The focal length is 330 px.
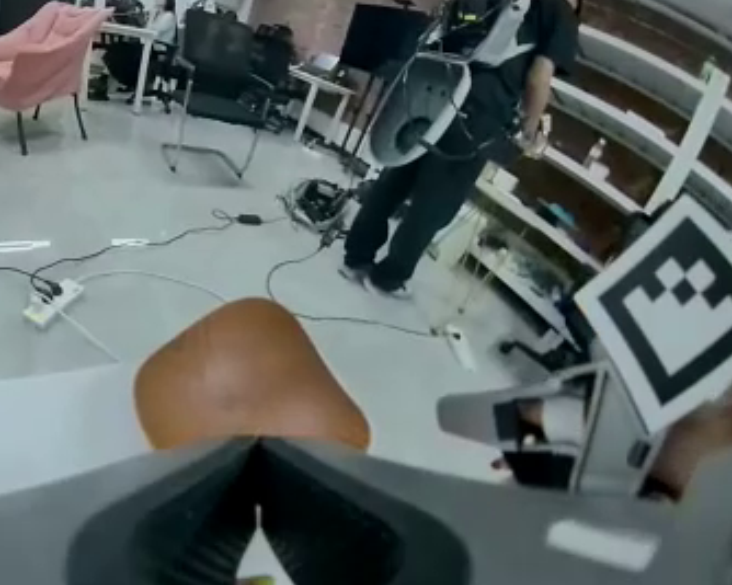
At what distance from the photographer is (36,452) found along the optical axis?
19.6 centimetres

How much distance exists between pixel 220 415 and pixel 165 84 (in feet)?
12.094

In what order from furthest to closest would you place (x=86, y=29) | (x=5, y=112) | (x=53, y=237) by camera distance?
(x=5, y=112), (x=86, y=29), (x=53, y=237)

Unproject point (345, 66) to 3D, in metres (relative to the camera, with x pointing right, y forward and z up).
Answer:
(-0.093, 3.428, 2.614)

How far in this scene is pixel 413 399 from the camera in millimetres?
1211

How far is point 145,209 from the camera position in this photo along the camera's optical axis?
4.053ft

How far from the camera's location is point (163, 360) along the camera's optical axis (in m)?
0.287

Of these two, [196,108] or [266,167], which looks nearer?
[196,108]

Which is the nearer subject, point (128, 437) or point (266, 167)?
point (128, 437)

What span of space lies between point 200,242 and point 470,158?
3.671ft

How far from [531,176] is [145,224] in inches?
108.56

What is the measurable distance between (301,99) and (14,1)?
519.7 centimetres

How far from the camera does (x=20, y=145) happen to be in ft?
3.311

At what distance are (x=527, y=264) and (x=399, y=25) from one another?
241.4 centimetres

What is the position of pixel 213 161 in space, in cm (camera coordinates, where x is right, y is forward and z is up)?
(-101.6, 201.4, 93.3)

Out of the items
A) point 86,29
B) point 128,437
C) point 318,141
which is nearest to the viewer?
point 128,437

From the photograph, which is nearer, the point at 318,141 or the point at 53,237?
the point at 53,237

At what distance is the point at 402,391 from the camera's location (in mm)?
1215

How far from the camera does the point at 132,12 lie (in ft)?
5.183

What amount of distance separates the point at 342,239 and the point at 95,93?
8.728ft

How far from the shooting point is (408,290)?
181.4 centimetres

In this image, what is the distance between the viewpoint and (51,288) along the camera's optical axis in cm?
65.7

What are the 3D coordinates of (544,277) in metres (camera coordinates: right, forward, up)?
(1.357, 2.533, 0.102)
